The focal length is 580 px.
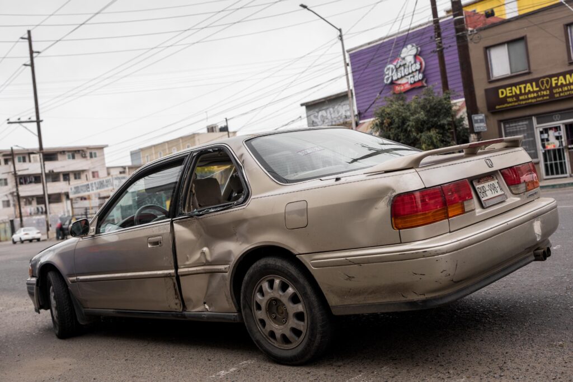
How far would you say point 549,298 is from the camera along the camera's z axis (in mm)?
4500

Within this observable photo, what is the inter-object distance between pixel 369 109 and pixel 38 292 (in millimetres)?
25667

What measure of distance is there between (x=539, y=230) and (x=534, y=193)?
0.36 meters

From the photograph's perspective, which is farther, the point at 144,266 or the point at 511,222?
the point at 144,266

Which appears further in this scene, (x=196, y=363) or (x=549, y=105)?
(x=549, y=105)

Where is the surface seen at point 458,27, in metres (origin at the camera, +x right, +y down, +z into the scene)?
(5.42, -5.18, 18.19)

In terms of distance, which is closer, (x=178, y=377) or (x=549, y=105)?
(x=178, y=377)

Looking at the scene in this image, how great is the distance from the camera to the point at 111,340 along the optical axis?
535 centimetres

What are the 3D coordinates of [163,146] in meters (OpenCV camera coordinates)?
(-14.16, -5.07, 66.06)

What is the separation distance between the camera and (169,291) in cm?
440

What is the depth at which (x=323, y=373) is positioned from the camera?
3471 mm

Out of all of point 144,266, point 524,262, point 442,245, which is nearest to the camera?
point 442,245

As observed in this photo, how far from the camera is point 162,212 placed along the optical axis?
4594mm

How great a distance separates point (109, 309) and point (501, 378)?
340 cm

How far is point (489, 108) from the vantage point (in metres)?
24.0

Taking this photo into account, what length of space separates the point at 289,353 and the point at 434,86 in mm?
24634

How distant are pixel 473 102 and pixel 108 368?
651 inches

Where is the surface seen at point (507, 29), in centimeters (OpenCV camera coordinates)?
(883, -645, 2295)

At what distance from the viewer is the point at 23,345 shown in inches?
219

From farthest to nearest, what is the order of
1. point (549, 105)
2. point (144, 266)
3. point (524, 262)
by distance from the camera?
point (549, 105)
point (144, 266)
point (524, 262)

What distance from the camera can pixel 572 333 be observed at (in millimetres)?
3602

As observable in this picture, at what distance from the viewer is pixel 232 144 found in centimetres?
421

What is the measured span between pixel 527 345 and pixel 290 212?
1645 millimetres
